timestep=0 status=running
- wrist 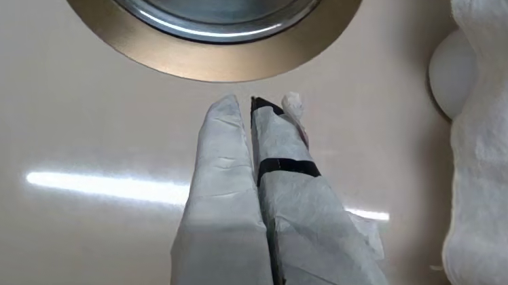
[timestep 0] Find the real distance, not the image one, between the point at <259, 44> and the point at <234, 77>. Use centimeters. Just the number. 4
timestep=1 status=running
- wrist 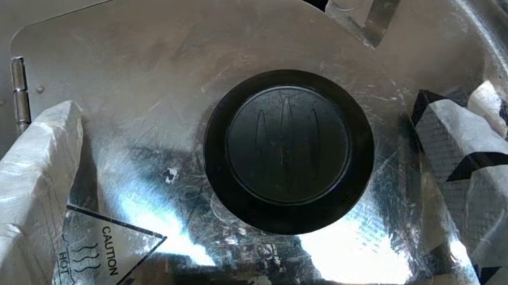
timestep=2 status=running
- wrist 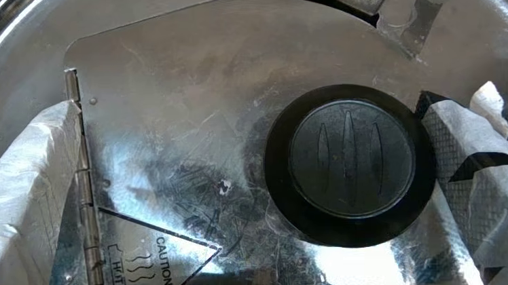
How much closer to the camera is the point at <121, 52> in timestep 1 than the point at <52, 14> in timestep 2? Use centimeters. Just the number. 2
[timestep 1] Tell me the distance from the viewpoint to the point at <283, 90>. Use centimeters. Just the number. 11
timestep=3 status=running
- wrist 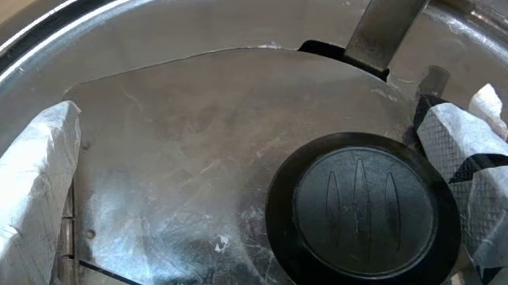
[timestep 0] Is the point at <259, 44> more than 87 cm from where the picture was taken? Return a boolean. false
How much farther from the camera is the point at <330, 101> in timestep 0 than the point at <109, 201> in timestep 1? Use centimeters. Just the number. 31
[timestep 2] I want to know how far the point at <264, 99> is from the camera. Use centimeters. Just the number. 14
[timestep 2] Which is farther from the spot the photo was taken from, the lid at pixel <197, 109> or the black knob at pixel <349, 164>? lid
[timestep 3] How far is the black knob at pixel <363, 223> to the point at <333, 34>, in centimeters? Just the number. 8
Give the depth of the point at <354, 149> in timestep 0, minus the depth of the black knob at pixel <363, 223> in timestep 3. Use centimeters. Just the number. 29
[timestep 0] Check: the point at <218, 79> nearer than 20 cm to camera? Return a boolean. false
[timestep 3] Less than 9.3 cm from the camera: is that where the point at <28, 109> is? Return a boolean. false
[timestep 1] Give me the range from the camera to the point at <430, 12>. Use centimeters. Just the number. 14
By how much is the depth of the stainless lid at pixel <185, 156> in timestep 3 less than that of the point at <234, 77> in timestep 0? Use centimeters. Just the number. 25
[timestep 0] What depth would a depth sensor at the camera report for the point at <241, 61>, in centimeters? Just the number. 39
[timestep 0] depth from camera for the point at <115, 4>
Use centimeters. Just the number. 38
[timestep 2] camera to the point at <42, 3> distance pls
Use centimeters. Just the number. 16
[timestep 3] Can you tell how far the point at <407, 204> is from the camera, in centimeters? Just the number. 10
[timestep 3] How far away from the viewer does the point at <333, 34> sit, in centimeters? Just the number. 15
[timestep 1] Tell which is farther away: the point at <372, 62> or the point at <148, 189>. point at <372, 62>
